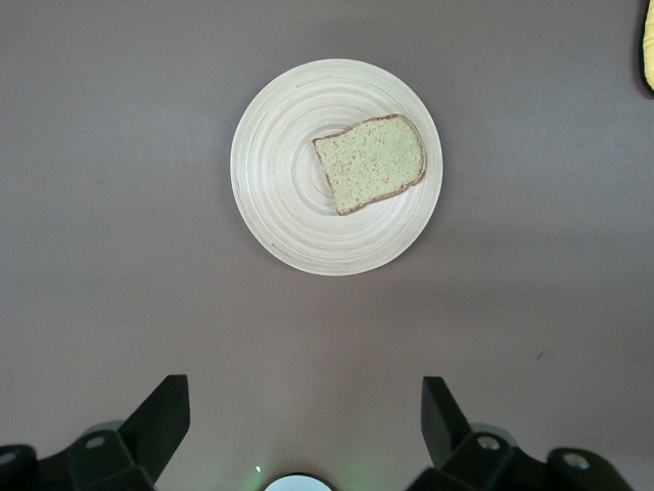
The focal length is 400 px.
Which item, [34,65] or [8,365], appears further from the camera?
[8,365]

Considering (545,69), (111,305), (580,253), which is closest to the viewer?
(545,69)

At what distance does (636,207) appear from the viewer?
0.589 m

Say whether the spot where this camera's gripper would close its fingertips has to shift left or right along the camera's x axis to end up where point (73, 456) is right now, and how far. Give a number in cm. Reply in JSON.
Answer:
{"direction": "left", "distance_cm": 5.5}

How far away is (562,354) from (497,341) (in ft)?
0.357

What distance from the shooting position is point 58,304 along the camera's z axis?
656 mm

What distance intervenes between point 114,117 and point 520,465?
673 millimetres

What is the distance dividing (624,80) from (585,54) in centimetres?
6.9

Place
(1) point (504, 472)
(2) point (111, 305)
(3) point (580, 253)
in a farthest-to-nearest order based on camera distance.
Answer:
(2) point (111, 305) → (3) point (580, 253) → (1) point (504, 472)

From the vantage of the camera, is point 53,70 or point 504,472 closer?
point 504,472

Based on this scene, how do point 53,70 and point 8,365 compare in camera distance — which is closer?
point 53,70

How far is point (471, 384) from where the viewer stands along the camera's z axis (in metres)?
0.655

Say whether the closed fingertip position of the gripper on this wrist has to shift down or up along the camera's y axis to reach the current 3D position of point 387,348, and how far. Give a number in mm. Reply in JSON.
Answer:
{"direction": "down", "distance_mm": 99}

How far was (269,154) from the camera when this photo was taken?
58.1 centimetres

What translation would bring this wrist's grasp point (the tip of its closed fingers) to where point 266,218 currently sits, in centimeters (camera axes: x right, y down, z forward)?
(-8.5, -10.9, 42.8)

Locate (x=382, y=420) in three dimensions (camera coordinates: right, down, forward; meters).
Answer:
(0.089, 0.292, 0.673)

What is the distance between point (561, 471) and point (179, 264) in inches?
24.44

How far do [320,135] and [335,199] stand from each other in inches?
3.86

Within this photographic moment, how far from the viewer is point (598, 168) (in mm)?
583

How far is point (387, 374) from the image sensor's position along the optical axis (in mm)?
658

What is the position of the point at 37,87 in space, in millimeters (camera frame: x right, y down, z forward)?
(-442, -245, 592)

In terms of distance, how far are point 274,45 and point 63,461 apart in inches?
23.26

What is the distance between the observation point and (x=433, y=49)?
56.7 centimetres

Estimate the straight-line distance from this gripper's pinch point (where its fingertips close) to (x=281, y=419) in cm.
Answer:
56.9

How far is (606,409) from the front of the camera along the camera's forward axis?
654mm

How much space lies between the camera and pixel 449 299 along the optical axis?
0.632 metres

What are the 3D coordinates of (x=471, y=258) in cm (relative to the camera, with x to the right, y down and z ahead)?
(22.1, 1.3, 61.9)
